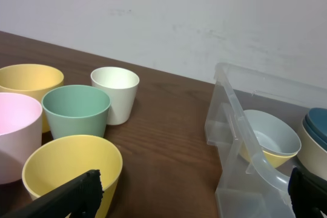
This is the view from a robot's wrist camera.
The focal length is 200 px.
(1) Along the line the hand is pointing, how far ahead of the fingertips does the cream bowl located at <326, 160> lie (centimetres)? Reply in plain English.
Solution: Along the tool axis, the cream bowl located at <326, 160> sits beyond the tool tip by 17.7cm.
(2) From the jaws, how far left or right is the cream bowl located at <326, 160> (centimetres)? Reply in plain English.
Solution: I need to move sideways to line up with the cream bowl located at <326, 160>, and the move is 22.0cm right.
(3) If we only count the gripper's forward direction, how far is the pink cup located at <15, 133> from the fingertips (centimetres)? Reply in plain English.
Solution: Projected onto the approach axis, the distance from the fingertips to the pink cup located at <15, 133> comes to 8.5cm.
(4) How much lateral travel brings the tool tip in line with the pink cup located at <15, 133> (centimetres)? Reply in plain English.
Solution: The left-right offset of the pink cup located at <15, 133> with respect to the end effector is 16.8cm left.
